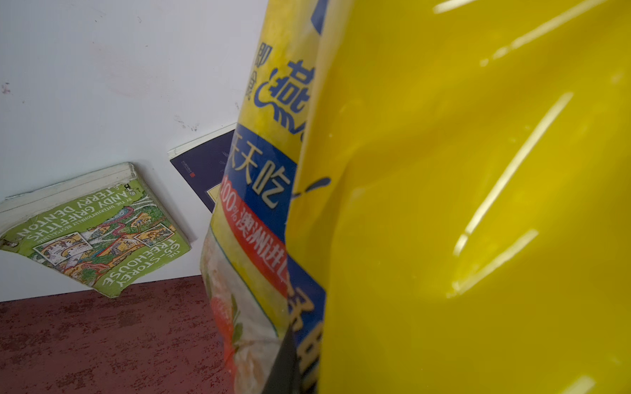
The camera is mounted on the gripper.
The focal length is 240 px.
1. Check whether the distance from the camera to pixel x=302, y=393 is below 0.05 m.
No
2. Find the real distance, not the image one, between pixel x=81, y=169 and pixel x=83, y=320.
That's roughly 0.330 m.
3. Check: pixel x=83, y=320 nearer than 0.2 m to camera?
No
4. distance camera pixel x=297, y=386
Approximately 0.066 m.
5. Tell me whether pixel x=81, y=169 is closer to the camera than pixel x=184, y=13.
No
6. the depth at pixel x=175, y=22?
It's about 0.217 m away.
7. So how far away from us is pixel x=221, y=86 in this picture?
The depth is 0.278 m.
